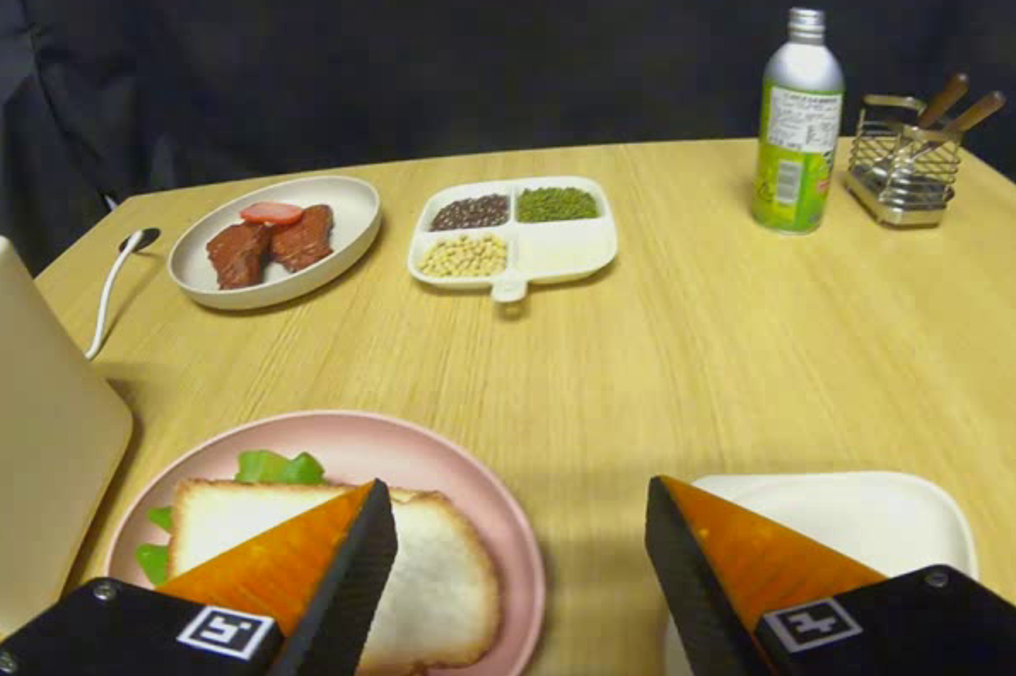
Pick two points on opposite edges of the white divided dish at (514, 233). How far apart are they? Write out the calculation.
Actual size ~ 17.3 cm
Edges: (407, 252), (617, 229)
Size in the image = sqrt((617 - 407)**2 + (252 - 229)**2) = 211 px
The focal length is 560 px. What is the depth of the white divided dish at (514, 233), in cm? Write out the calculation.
Depth = focal length * actual size / size in the image = 560 * 17.3 / 211 = 45.9 cm
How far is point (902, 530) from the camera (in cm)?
17.9
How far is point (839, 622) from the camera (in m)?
0.060
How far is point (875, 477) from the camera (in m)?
0.207
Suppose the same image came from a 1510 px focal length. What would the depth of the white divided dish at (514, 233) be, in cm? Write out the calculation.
Depth = focal length * actual size / size in the image = 1510 * 17.3 / 211 = 123.8 cm
